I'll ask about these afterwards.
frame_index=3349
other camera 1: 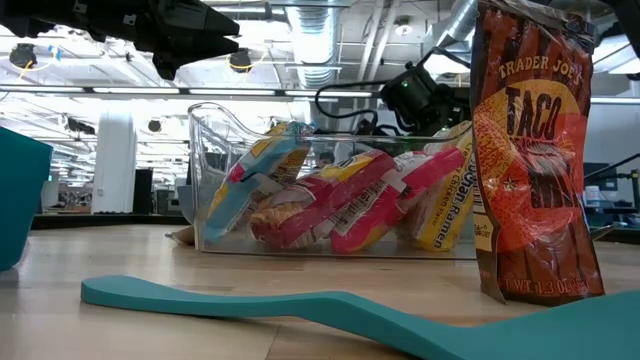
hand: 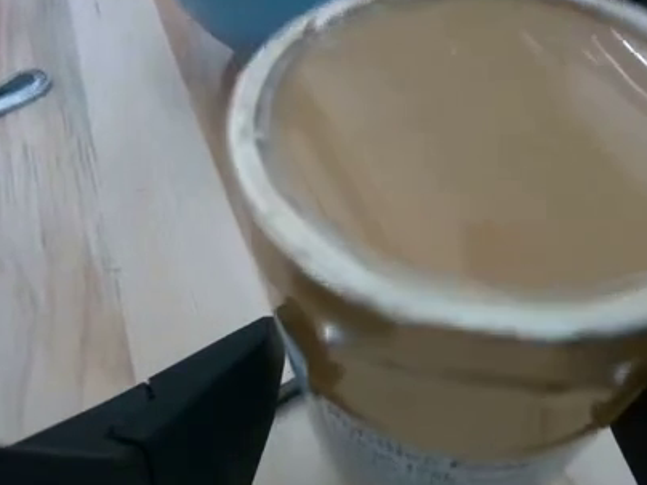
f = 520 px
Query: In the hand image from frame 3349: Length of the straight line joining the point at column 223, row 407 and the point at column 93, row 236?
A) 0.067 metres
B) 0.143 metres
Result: B
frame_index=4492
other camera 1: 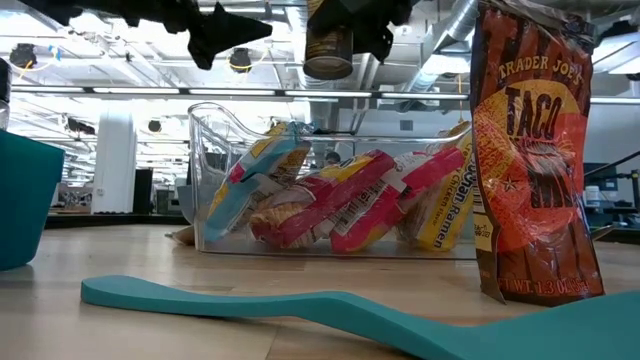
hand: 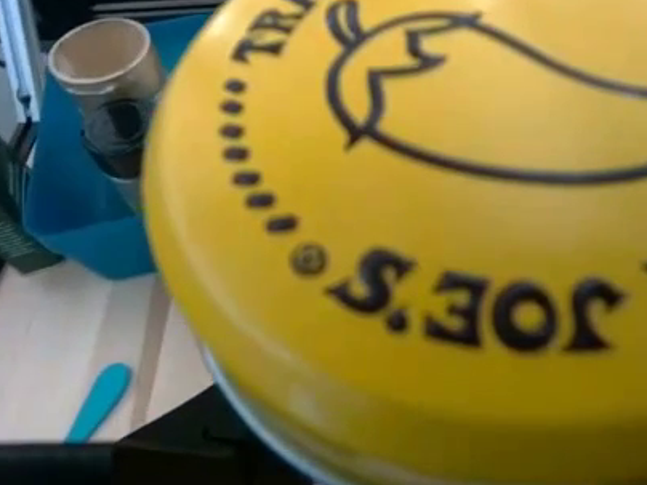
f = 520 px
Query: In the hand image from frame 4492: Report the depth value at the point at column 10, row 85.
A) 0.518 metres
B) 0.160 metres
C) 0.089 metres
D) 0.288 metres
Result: A
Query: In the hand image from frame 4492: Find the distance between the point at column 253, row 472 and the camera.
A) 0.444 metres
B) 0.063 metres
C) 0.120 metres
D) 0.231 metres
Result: B
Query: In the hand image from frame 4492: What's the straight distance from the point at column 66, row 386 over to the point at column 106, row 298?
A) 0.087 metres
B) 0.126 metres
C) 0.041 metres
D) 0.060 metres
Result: D
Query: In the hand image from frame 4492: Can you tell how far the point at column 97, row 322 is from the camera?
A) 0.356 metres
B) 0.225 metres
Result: A
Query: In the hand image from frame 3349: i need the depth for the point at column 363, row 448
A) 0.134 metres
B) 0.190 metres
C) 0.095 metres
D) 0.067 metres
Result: C
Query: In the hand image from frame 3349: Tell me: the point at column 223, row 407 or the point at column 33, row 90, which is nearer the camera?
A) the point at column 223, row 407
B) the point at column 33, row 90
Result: A
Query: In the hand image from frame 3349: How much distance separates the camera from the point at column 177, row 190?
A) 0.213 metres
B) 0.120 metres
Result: A
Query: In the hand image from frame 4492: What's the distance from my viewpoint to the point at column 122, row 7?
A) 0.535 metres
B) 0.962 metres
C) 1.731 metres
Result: A
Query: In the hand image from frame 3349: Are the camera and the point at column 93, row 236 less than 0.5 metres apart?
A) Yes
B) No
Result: A
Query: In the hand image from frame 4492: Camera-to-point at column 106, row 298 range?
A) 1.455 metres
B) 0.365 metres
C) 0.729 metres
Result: B
